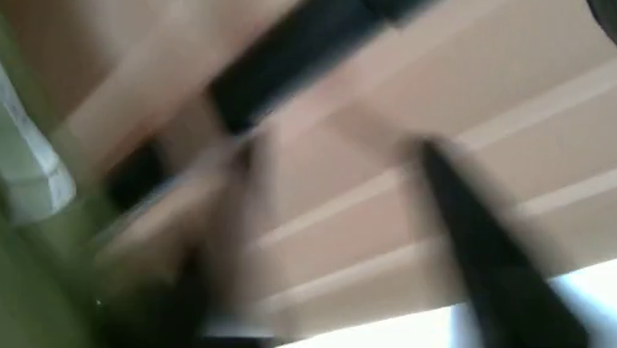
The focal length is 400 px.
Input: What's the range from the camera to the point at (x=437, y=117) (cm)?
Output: approximately 48.4cm
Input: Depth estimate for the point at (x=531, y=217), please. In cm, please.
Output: approximately 59.5cm
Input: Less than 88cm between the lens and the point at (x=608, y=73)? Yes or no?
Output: yes
